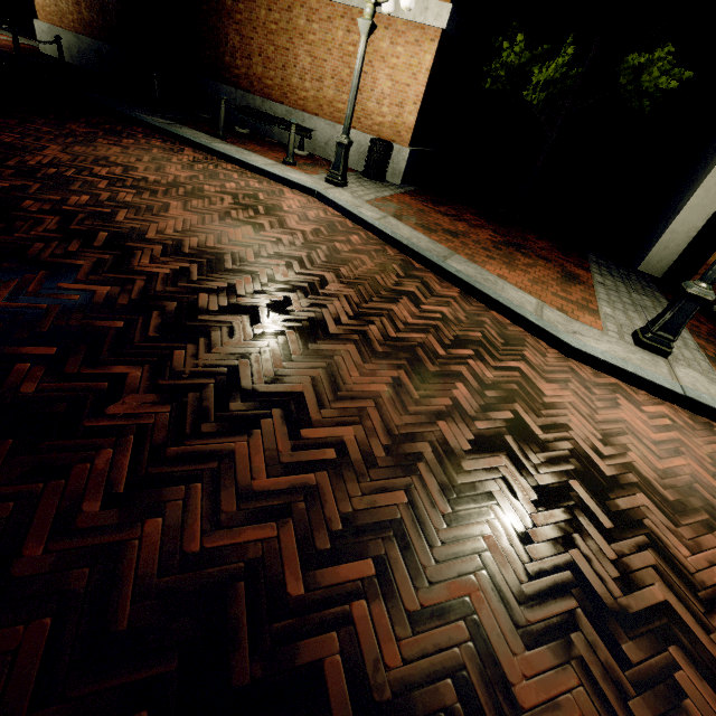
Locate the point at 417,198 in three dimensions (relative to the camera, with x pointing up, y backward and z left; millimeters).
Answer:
(3858, -8664, -1449)

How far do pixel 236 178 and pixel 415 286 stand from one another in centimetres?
429

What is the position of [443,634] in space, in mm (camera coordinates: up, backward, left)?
(-1253, -1620, -387)

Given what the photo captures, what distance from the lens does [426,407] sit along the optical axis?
111 inches

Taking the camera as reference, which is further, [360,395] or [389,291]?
[389,291]

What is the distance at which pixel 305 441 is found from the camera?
7.48ft

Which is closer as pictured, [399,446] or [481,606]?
[481,606]

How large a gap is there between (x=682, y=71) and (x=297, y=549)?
1070 centimetres

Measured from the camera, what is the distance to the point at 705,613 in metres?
2.03

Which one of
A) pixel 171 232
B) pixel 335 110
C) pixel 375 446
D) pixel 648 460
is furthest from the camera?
pixel 335 110

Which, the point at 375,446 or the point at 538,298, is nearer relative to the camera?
the point at 375,446

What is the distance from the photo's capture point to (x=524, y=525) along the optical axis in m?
2.19

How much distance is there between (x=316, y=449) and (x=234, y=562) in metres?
0.77

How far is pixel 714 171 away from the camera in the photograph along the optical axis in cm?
732

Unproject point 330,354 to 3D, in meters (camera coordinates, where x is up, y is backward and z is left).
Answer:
(0.03, -3.07, 0.24)

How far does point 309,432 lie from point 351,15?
33.7 feet

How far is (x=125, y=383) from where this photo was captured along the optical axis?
7.52ft

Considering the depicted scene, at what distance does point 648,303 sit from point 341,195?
19.3 ft

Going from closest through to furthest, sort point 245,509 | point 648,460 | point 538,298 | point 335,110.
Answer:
point 245,509 → point 648,460 → point 538,298 → point 335,110

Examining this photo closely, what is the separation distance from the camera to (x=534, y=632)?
5.65 ft

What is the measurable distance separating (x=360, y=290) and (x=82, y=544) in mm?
3329

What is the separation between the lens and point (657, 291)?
7137 millimetres

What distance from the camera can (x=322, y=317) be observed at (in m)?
3.52
